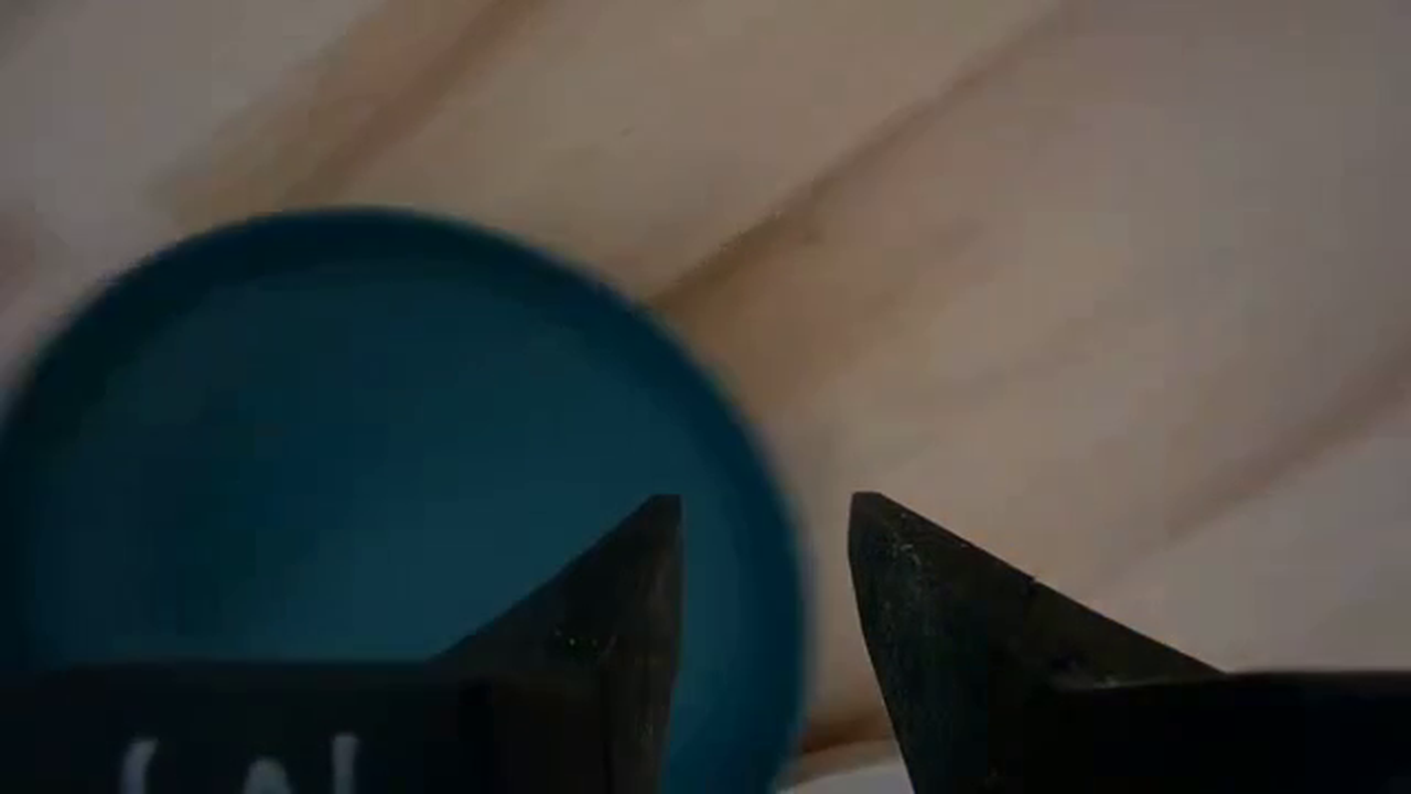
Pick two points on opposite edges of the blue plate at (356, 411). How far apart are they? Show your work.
Physical size ≈ 19.2 cm
Edges: (13, 403), (793, 550)
Size in pixels = √((793 - 13)² + (550 - 403)²) = 794 px
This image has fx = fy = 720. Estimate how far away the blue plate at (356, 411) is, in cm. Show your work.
Distance from the camera = focal length × physical size / size in pixels = 720 × 19.2 / 794 = 17.4 cm
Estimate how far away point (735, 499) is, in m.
0.18
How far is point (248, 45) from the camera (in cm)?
15.5
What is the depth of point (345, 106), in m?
0.16
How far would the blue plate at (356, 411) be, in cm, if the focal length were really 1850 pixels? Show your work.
Distance from the camera = focal length × physical size / size in pixels = 1850 × 19.2 / 794 = 44.7 cm
